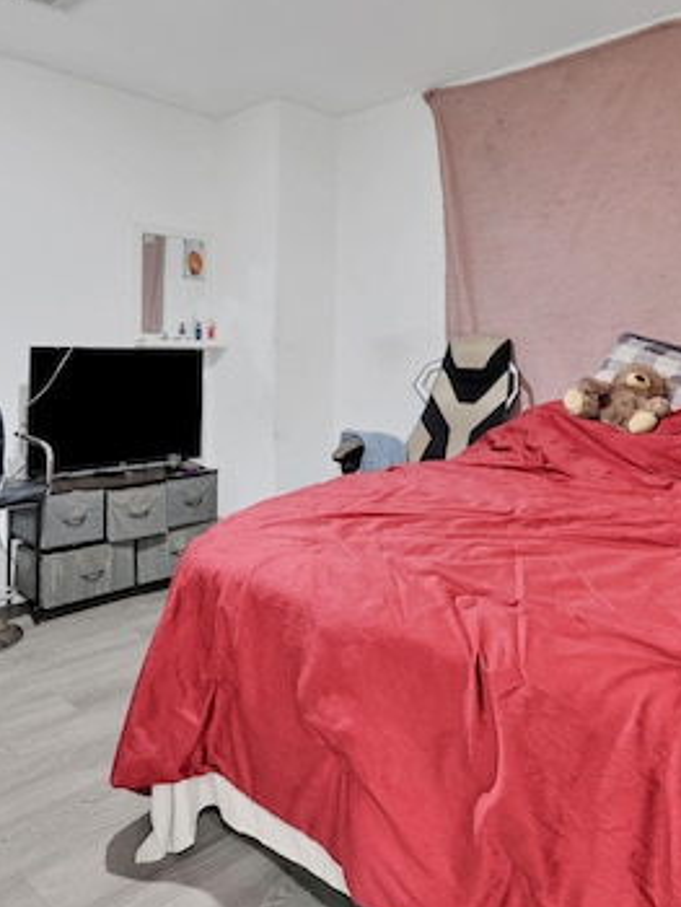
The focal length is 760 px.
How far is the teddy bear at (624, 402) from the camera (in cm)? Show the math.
Edges: (576, 384), (671, 412)
True span ≈ 36.2 cm
Span in the image = √((671 − 576)² + (412 − 384)²) = 99 px
Distance from the camera = focal length × true span ÷ span in the image = 760 × 36.2 ÷ 99 = 277.9 cm
